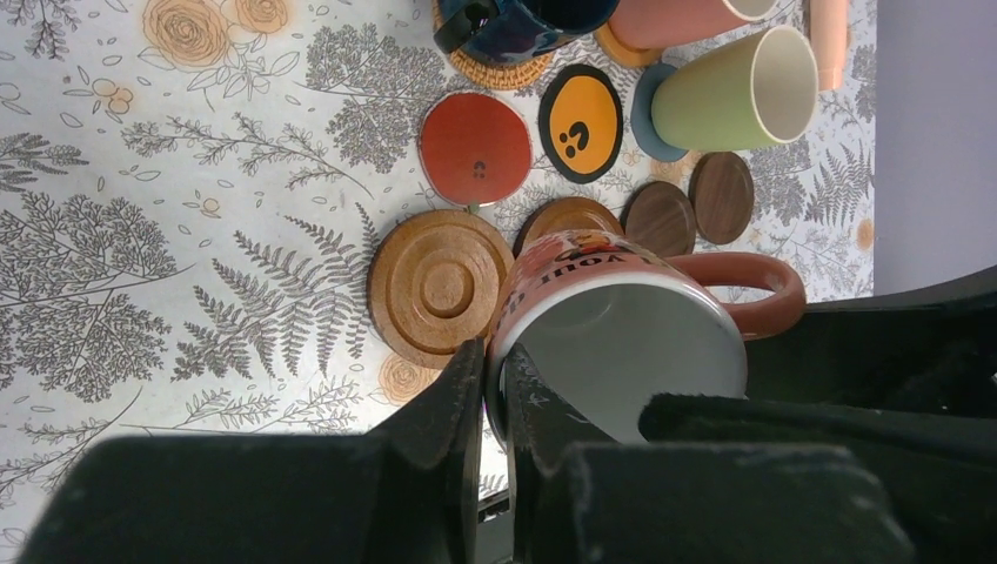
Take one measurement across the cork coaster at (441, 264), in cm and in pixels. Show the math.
True size ≈ 10.5 cm
Edges: (407, 358), (460, 211)
Size in the image = √((460 − 407)² + (358 − 211)²) = 156 px
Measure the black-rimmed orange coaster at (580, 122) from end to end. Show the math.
True size ≈ 9.0 cm
Edges: (580, 65), (580, 182)
Size in the image = 182 − 65 = 117 px
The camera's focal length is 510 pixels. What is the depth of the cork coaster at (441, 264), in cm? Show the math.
Depth = focal length × true size ÷ size in the image = 510 × 10.5 ÷ 156 = 34.3 cm
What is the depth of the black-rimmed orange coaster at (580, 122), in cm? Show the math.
Depth = focal length × true size ÷ size in the image = 510 × 9.0 ÷ 117 = 39.2 cm
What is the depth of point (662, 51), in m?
0.430
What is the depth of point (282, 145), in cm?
29.5
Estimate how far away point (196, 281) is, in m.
0.280
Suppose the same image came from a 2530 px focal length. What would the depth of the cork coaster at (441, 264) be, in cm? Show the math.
Depth = focal length × true size ÷ size in the image = 2530 × 10.5 ÷ 156 = 170.3 cm
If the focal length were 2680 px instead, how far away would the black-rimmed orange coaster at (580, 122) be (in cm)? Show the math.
Depth = focal length × true size ÷ size in the image = 2680 × 9.0 ÷ 117 = 206.2 cm
